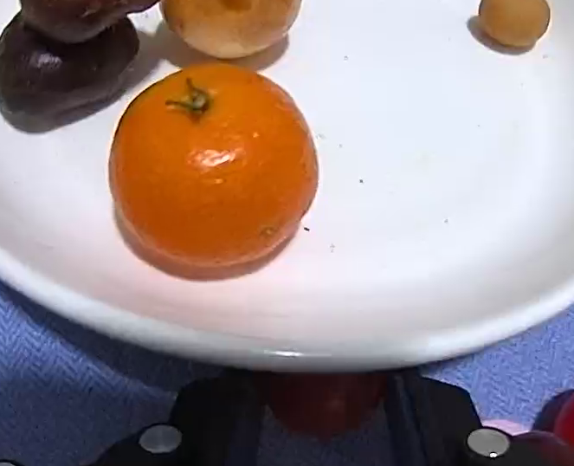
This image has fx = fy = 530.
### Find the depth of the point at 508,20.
0.178 meters

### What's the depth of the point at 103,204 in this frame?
0.134 meters

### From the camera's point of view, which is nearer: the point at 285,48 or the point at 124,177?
the point at 124,177

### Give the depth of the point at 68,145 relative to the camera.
0.142 meters

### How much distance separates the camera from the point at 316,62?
0.176 meters

